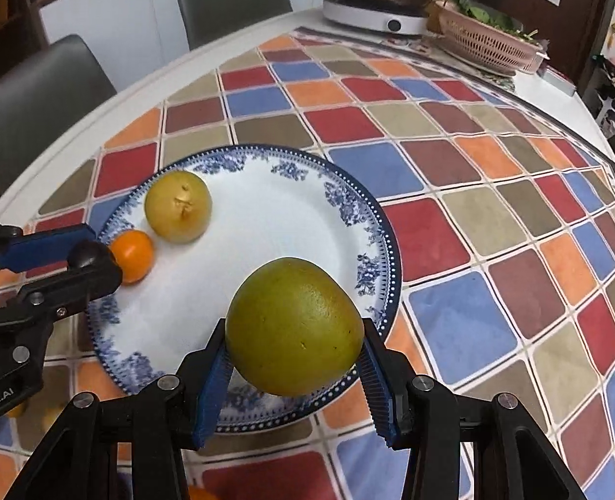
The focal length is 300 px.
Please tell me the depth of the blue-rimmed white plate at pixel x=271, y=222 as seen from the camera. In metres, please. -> I'd say 0.213 metres.
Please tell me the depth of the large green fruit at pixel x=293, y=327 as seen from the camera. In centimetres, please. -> Maybe 8.5 centimetres.
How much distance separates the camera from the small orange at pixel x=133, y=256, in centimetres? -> Around 16.8 centimetres.
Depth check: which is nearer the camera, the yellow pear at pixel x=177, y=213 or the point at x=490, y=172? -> The yellow pear at pixel x=177, y=213 is nearer the lens.
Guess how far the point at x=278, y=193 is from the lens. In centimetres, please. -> Around 22.6 centimetres.
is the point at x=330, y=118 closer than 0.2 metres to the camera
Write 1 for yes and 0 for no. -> 0
